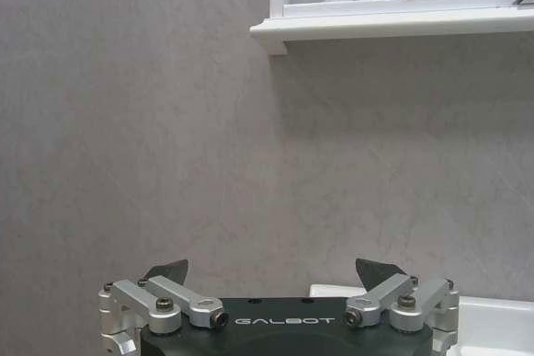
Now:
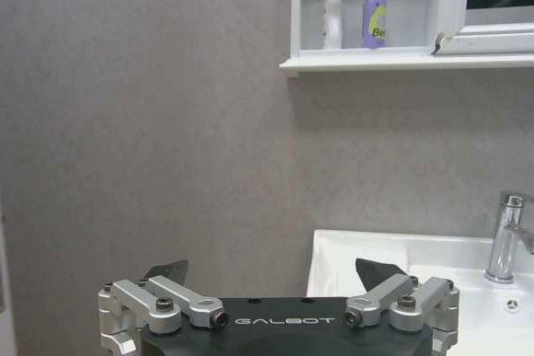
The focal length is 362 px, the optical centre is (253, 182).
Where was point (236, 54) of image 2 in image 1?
[194, 22]
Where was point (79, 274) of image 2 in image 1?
out of view
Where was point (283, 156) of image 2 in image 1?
[264, 174]
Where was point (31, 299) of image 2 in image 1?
out of view
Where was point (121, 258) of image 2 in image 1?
[42, 311]
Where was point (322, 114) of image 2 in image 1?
[322, 111]
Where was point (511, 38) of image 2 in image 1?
out of view
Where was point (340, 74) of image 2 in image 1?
[350, 48]
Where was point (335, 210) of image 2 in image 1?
[341, 255]
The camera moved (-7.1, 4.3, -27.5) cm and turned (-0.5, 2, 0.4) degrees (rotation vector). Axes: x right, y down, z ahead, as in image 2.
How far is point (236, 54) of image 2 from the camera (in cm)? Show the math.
Match in image 1: (194, 22)
Lens distortion: small
Corrected for the turn = (194, 22) rotated by (0.5, -2, -0.4) degrees = (180, 18)
Disparity in x = 180 − 236 = -56 px
Pixels from centre = 180 − 253 = -73 px
Depth = (focal length × move right − pixels from centre × move ahead) / disparity = (362 × (-7.1) − (-73) × (-27.5)) / (-56) = (-2570.2 − 2007.5) / (-56) = -4577.7 / (-56) = 81.7 cm
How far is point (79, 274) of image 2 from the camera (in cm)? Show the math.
Match in image 1: out of view, so can't triangulate
Depth ≈ 94.4 cm
